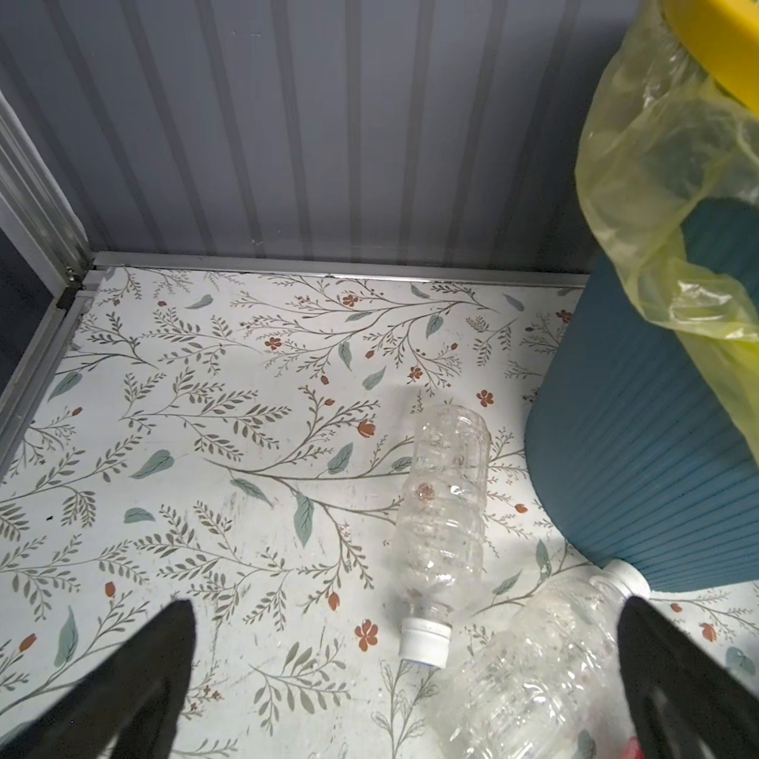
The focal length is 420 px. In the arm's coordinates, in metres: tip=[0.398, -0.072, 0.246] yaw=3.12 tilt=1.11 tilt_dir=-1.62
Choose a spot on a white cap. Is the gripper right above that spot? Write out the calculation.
White cap: pixel (422, 636)
Going straight down, the gripper lands at: (376, 688)
Gap right in the image ≈ 0.027 m
Gap up in the image ≈ 0.023 m
Image right, in the arm's axes = (cos(yaw), sin(yaw)) = (cos(3.12), sin(3.12)) = (-1.000, 0.022)
Image up, in the arm's axes = (-sin(yaw), cos(yaw)) = (-0.022, -1.000)
Move = gap right × image right + gap up × image up = 0.027 × (-1.000, 0.022) + 0.023 × (-0.022, -1.000) = (-0.028, -0.022) m
Target = tip + move = (0.398, -0.072) + (-0.028, -0.022) = (0.370, -0.094) m
Distance to move = √((-0.028)² + (-0.022)²) = 0.036 m
Lined up (within 0.02 m)? 0.036 ≥ 0.02, so no
